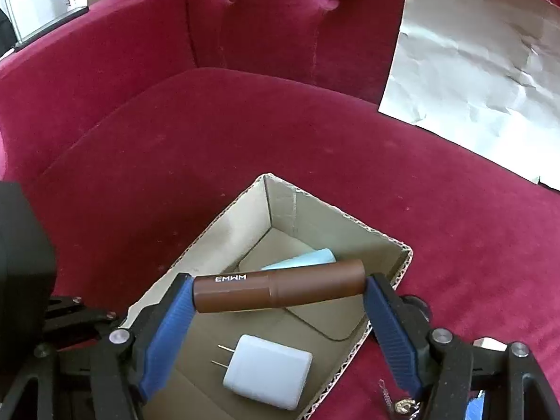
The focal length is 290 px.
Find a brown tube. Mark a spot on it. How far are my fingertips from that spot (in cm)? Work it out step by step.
Where the fingertips would meet: pixel (284, 281), depth ≈ 12.9 cm
Brown tube: pixel (327, 281), depth ≈ 11.5 cm
Ahead = object depth − fingertip depth = 11.5 − 12.9 = -1.4 cm
Right of the fingertips ≈ 1.7 cm
Down from the fingertips ≈ -0.4 cm
Distance = √(ahead² + right² + down²) = √((-1.4)² + 1.7² + (-0.4)²) = 2.2 cm
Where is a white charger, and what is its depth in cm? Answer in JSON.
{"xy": [264, 371], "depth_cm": 16.2}
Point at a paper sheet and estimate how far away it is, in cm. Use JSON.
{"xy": [495, 70], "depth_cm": 25.8}
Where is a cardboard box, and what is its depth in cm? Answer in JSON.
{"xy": [275, 222], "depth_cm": 24.8}
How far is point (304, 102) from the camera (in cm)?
38.6
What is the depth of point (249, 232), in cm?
23.0
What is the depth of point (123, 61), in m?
0.404
